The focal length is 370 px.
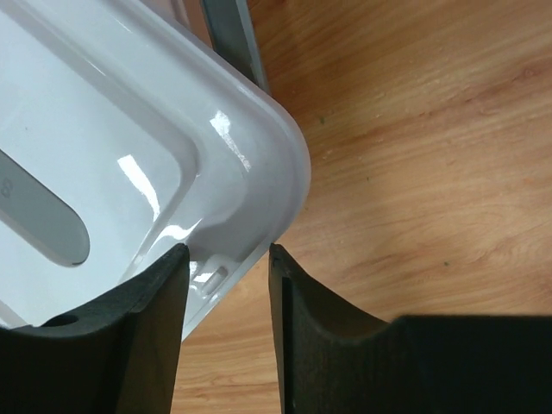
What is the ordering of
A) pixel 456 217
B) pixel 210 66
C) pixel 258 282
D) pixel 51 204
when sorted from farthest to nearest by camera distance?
pixel 258 282, pixel 456 217, pixel 51 204, pixel 210 66

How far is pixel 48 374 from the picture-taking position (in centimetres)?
4.8

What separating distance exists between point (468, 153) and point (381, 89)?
0.070 meters

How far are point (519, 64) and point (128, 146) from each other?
22.6cm

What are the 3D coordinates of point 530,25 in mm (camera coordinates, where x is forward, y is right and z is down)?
(221, 144, -103)

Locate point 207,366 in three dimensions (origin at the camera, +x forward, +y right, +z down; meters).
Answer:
(0.386, -0.073, 0.168)

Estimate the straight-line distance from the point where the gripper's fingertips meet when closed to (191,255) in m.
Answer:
0.018

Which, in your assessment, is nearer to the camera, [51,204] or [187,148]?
[187,148]

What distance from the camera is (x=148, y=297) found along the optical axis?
91 millimetres

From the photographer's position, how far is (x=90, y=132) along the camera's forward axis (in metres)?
0.148

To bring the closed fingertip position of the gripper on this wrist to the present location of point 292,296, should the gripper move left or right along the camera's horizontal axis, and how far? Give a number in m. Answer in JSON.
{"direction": "right", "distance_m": 0.023}

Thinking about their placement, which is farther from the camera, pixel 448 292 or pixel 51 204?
pixel 448 292

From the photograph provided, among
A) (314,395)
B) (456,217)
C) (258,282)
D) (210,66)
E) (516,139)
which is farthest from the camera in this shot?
(258,282)

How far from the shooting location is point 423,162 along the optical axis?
0.261 m

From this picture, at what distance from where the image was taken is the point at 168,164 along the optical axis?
5.66 inches

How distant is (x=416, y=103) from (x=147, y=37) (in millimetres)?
185

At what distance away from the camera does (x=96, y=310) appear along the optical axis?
78mm

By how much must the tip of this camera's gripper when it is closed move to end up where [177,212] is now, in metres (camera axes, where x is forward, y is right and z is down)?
(0.002, -0.022, -0.016)

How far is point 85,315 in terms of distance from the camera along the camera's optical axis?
0.074 metres

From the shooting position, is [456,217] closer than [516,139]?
No

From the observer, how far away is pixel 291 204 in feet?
0.466

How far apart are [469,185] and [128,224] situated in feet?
0.712

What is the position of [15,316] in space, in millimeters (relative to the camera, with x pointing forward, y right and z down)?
(191, -143, 60)

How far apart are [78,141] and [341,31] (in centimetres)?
18.6

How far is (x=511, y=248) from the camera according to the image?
0.260 meters

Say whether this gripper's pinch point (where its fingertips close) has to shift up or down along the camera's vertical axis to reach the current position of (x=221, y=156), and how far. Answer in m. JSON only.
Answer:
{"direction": "up", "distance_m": 0.038}
